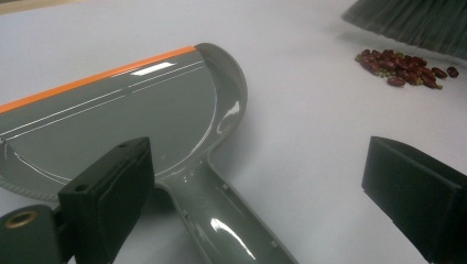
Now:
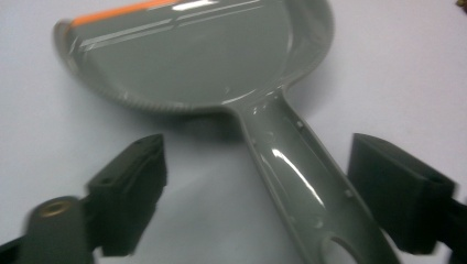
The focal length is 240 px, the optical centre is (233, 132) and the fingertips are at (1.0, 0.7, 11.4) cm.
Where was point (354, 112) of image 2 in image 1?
[278, 166]
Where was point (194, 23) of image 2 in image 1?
[123, 97]
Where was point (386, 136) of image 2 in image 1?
[306, 185]
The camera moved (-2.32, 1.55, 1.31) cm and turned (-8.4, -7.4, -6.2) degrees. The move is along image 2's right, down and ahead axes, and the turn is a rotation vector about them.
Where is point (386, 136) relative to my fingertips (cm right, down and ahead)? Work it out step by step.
Same point in image 1: (306, 185)
Lens distortion: small
Without the rotation = (306, 185) rotated by (8.4, 7.4, 6.2) degrees = (335, 160)
Parallax in x = 335 - 386 = -51 px
Pixels from centre = 335 - 233 = 102 px
Depth = (focal length * move right - pixels from centre * move ahead) / parallax = (240 * (-2.32) - 102 * 1.31) / (-51) = (-556.8 - 133.62) / (-51) = -690.42 / (-51) = 13.5 cm
Right of the camera = (x - centre x) * depth / focal length = (386 - 233) * 13.5 / 240 = 8.6 cm
Down from the camera = (y - centre y) * depth / focal length = (136 - 132) * 13.5 / 240 = 0.2 cm
Offset = (right, down, depth) - fingertips = (8.6, 0.2, 13.5) - (1.0, 0.7, 11.4) = (7.6, -0.5, 2.1) cm
Between the fingers? no
